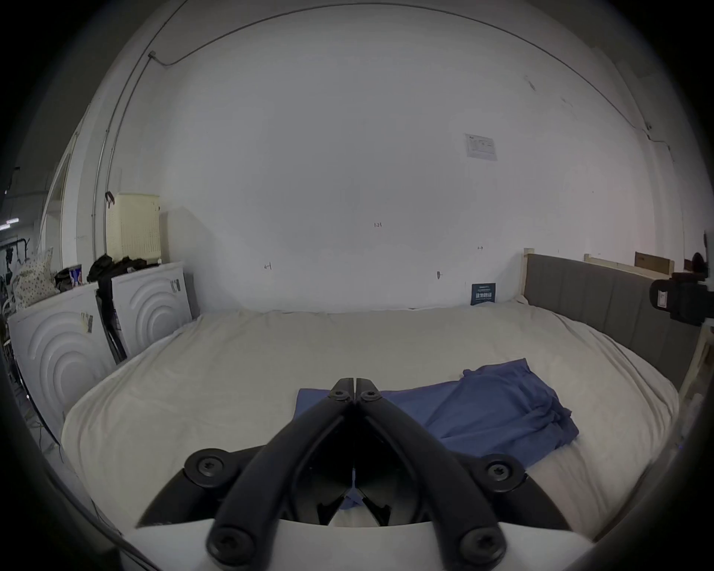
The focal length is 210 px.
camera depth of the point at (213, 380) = 49.5 cm.
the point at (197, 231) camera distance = 112.7 cm.
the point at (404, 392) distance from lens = 47.5 cm.
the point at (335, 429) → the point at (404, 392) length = 47.1 cm.
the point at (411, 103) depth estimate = 92.5 cm.
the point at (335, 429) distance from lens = 7.0 cm.
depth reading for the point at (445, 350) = 65.5 cm.
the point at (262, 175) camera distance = 105.0 cm.
